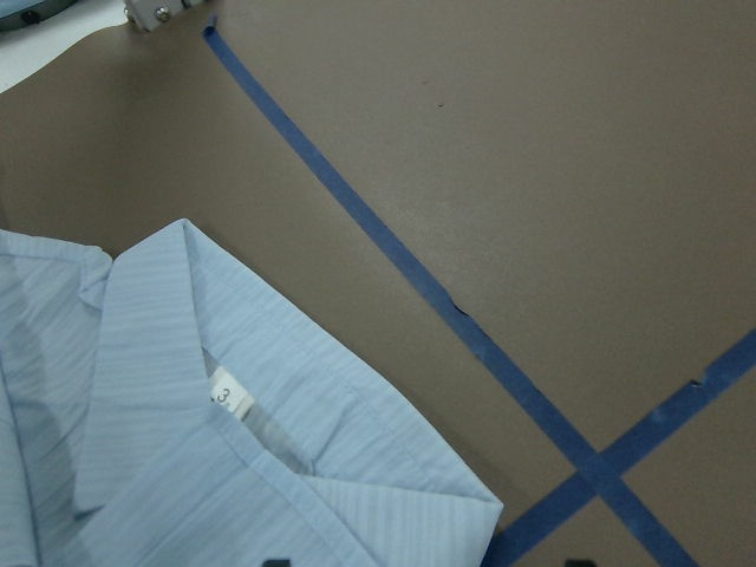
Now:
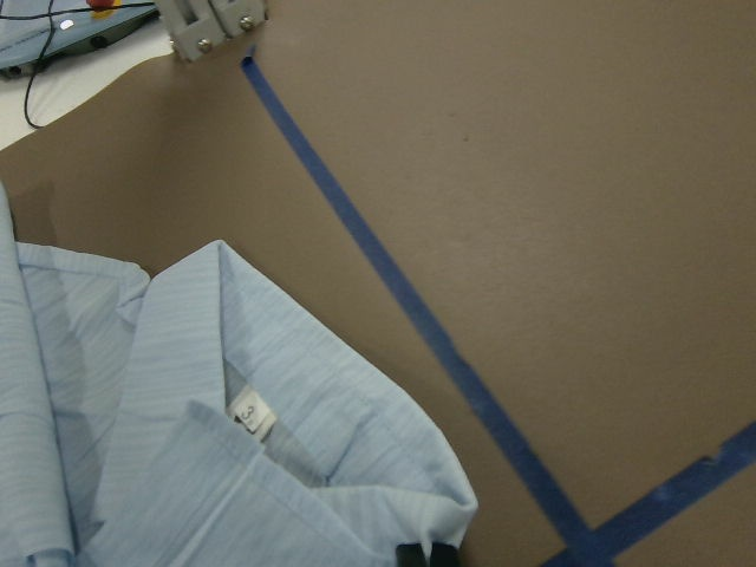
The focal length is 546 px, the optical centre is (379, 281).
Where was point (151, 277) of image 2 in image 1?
[113, 258]
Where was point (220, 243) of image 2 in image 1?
[184, 222]
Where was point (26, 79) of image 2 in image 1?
out of view
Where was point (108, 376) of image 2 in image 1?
[74, 362]
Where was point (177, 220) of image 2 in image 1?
[136, 202]
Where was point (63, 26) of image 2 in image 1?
out of view
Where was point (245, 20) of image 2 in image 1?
out of view
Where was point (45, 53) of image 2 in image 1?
out of view
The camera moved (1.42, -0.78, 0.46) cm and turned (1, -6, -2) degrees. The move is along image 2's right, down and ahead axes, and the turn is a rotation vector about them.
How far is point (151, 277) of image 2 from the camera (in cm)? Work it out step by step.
In image 1: (113, 258)
Lens distortion: small
With the camera's turn undone = (113, 258) rotated by (-1, 6, 2) degrees = (181, 260)
Disparity in x = 181 − 151 = 30 px
Pixels from centre = 181 − 379 = -198 px
Depth = (focal length × move right − pixels from centre × move ahead) / disparity = (546 × 1.42 − (-198) × 0.46) / 30 = (775.32 − (-91.08)) / 30 = 866.4 / 30 = 28.9 cm
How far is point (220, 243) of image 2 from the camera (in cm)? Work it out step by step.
In image 1: (184, 222)
Lens distortion: small
With the camera's turn undone = (184, 222) rotated by (-1, 6, 2) degrees = (249, 228)
Disparity in x = 249 − 220 = 29 px
Pixels from centre = 249 − 379 = -130 px
Depth = (focal length × move right − pixels from centre × move ahead) / disparity = (546 × 1.42 − (-130) × 0.46) / 29 = (775.32 − (-59.8)) / 29 = 835.12 / 29 = 28.8 cm
